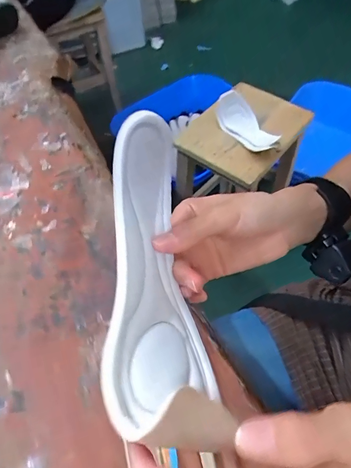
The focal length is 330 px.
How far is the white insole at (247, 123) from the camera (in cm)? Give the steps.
Edges: (220, 95), (271, 149)
Actual size ~ 18.3 cm
Size in the image = sqrt((271 - 220)**2 + (149 - 95)**2) = 74 px
Depth = focal length * actual size / size in the image = 330 * 18.3 / 74 = 81.6 cm
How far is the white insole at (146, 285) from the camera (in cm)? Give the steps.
Edges: (118, 132), (169, 408)
Actual size ~ 18.1 cm
Size in the image = sqrt((169 - 118)**2 + (408 - 132)**2) = 281 px
Depth = focal length * actual size / size in the image = 330 * 18.1 / 281 = 21.3 cm
